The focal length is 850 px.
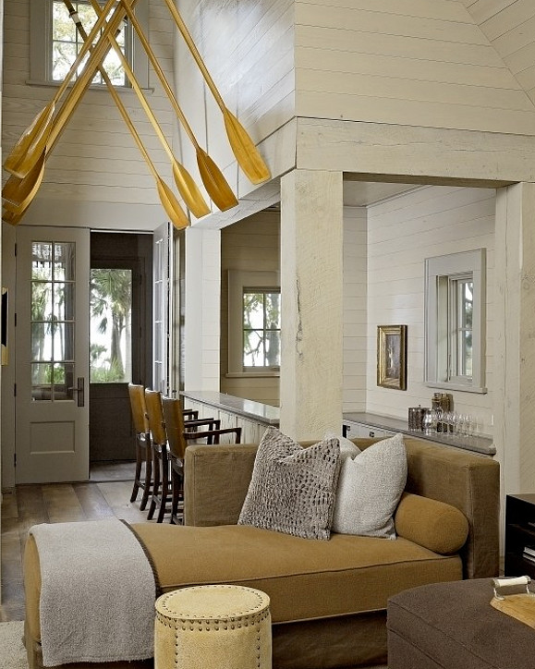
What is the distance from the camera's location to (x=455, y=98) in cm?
454

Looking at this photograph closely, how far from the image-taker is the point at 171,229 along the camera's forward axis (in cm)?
710

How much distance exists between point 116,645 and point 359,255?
524 cm

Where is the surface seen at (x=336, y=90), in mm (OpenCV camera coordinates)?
(357, -1259, 4347)

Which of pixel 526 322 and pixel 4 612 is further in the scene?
pixel 526 322

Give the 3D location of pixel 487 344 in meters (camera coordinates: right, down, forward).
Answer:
(1.44, 0.06, 5.54)

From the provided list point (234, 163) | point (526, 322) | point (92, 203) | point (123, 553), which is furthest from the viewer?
point (92, 203)

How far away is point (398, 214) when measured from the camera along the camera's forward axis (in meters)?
6.97

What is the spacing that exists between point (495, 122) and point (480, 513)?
2240mm

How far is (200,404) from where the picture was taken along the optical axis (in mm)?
6822

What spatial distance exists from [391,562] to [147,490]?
3117mm

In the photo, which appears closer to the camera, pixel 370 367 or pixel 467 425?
pixel 467 425

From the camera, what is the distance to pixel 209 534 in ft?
11.2

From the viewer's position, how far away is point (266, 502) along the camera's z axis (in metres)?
3.58

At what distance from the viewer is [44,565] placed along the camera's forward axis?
2.94 meters

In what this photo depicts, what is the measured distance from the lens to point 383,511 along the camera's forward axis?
138 inches

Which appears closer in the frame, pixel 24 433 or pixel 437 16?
pixel 437 16

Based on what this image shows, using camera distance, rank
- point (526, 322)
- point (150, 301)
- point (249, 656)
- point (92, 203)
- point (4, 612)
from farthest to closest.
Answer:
point (150, 301) → point (92, 203) → point (526, 322) → point (4, 612) → point (249, 656)

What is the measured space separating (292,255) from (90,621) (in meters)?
2.22

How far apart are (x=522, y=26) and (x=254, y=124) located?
5.22 ft

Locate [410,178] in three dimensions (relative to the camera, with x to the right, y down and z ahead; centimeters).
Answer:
(78, -84, 458)

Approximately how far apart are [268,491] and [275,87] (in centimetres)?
225

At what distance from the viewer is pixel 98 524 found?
11.4 ft
